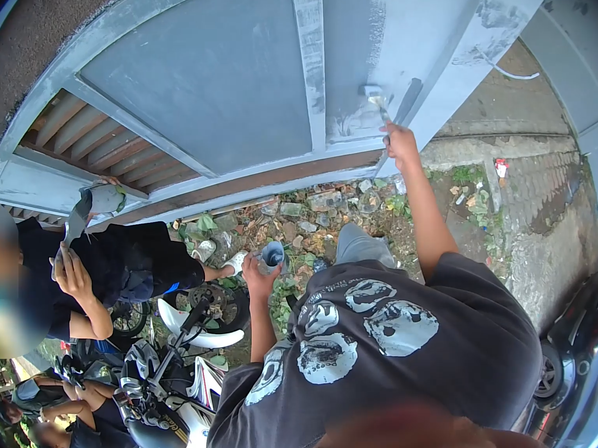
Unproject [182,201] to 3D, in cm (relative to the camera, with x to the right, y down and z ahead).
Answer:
(-70.9, -13.6, 134.0)

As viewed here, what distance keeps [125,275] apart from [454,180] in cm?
196.9

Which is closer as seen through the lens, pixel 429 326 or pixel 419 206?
pixel 429 326

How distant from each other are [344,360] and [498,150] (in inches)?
82.22

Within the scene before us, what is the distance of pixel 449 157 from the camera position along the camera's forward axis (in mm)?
1410

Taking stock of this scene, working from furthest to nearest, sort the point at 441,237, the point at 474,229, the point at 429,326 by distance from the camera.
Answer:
the point at 474,229
the point at 441,237
the point at 429,326

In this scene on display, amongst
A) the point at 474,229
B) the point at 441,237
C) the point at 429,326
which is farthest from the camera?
the point at 474,229

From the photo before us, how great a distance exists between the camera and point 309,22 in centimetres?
32.4

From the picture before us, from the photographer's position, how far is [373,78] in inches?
21.49

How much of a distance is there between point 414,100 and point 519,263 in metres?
1.809

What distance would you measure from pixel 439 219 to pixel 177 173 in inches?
39.58

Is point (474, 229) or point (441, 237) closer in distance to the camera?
point (441, 237)

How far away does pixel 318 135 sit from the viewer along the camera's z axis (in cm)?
82.4

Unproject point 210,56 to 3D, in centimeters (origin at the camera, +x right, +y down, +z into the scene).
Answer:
(-17.9, -33.7, 37.2)

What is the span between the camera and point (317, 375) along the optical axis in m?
0.238

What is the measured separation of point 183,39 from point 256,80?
0.213 m

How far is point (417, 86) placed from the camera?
57.8 cm

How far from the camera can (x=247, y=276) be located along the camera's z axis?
0.658 metres

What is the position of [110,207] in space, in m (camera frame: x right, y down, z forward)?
(-0.494, -0.042, 0.487)

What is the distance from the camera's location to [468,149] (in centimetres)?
141.0

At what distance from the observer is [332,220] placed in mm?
1481

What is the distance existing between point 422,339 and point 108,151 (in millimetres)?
947
